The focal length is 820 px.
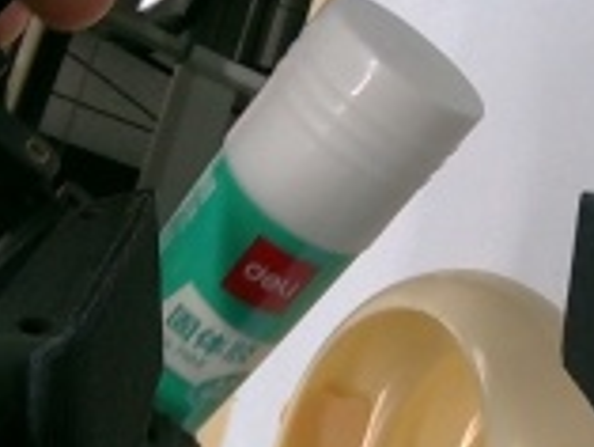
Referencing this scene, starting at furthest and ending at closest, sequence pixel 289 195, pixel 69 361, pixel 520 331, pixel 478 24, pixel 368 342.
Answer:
1. pixel 478 24
2. pixel 368 342
3. pixel 520 331
4. pixel 289 195
5. pixel 69 361

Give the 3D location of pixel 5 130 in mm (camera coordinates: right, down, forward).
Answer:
(-51, -16, 145)

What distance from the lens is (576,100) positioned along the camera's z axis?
30.5cm

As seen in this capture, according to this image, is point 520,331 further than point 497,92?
No

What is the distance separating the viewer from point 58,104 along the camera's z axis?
1.774 m

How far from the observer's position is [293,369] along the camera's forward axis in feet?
1.369

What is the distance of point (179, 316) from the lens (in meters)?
0.134

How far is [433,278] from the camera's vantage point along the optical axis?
18.7 cm

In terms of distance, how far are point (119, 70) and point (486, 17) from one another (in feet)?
4.960

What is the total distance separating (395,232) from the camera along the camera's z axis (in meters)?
0.380

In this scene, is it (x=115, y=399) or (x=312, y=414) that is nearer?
(x=115, y=399)

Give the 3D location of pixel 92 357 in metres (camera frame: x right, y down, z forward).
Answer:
(-0.019, 0.012, 0.075)

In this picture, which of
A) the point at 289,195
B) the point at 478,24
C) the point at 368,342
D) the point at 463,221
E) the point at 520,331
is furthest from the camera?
the point at 478,24

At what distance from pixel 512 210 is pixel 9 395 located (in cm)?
26.8

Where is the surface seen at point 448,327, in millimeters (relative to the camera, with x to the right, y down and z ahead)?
(31, 22, 169)

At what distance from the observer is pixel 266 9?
7.884 ft

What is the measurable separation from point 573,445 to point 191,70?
1714 mm

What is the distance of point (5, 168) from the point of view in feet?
0.480

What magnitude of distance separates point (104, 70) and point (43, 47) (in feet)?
1.971

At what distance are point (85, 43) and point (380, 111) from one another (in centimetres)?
172.7

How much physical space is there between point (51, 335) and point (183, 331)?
0.062m

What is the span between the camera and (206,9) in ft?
5.940

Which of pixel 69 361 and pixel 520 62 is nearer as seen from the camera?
pixel 69 361
